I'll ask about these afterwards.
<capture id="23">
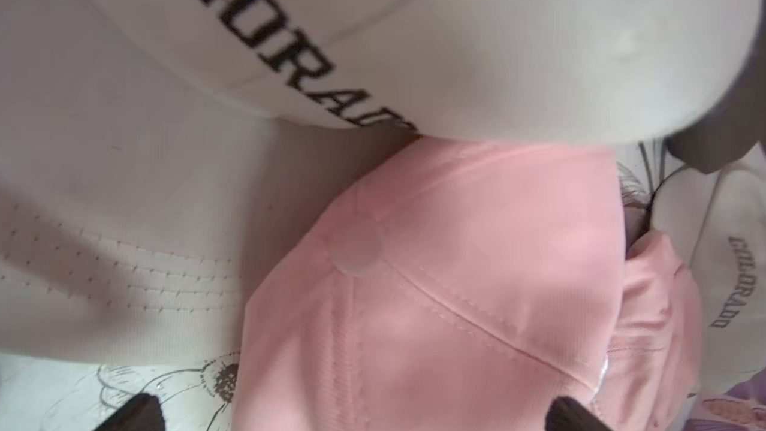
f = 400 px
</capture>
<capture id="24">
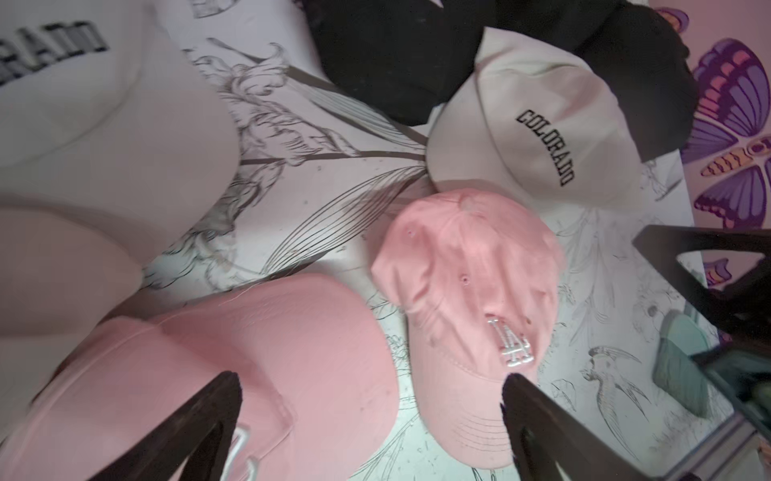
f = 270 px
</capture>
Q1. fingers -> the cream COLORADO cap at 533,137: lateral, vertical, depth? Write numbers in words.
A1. Right sixteen centimetres / up five centimetres / forward twenty-one centimetres

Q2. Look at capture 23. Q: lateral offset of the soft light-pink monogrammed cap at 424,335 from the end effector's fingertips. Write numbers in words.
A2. Right two centimetres

